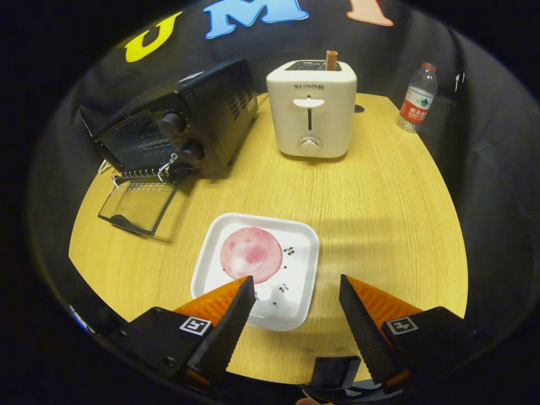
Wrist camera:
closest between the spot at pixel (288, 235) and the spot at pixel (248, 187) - The spot at pixel (288, 235)
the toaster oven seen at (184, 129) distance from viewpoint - 21.5 cm
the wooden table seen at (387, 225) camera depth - 21.2 cm
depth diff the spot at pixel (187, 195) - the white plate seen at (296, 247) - 9.7 cm
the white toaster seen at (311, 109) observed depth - 21.2 cm
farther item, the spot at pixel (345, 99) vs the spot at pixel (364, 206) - The spot at pixel (364, 206)
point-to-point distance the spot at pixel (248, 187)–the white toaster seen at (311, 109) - 16.7 cm
